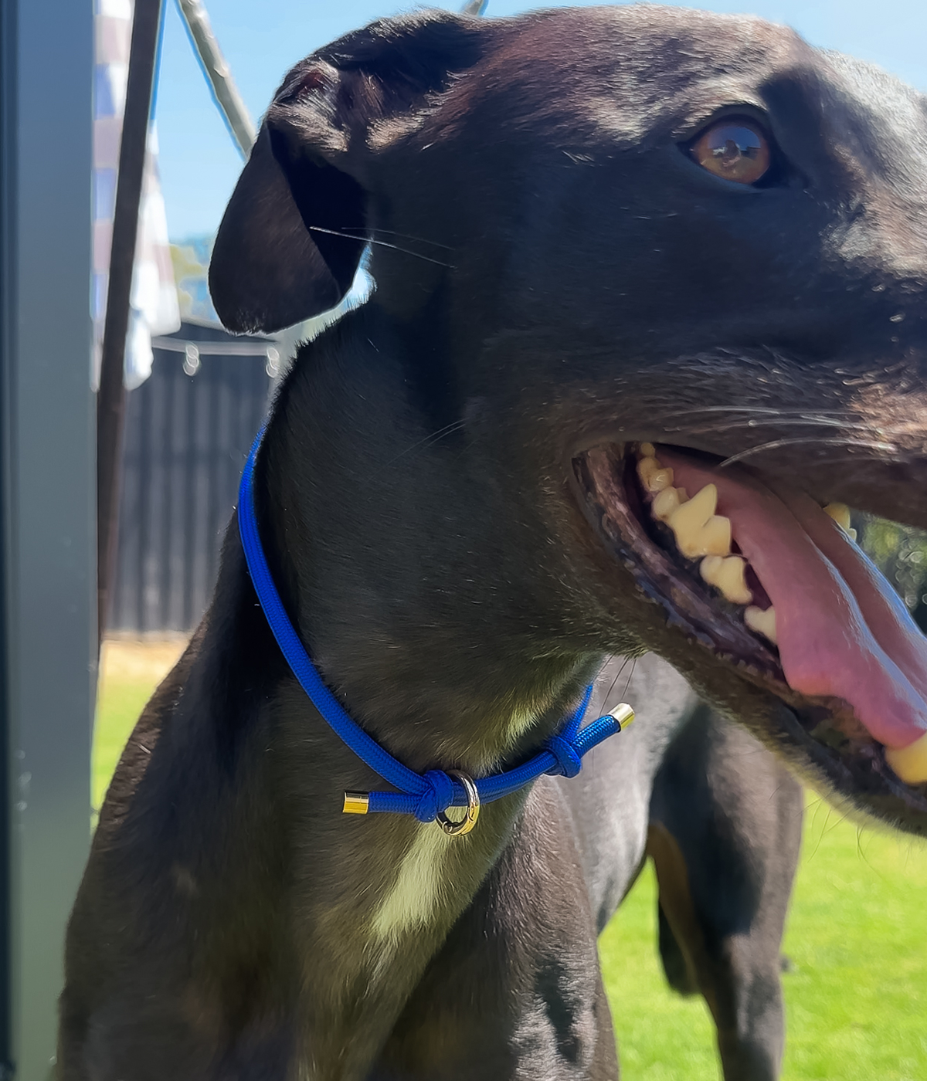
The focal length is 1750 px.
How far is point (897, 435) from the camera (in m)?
0.483
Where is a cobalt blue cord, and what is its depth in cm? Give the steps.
Location: (410, 783)
Endpoints: (238, 526), (517, 789)
Size in the image = sqrt((517 - 238)**2 + (789 - 526)**2) = 383 px
True size ~ 12.5 cm
Distance = focal length * true size / size in the image = 1750 * 12.5 / 383 = 57.1 cm
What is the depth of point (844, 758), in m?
0.483
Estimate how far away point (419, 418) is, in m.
0.556
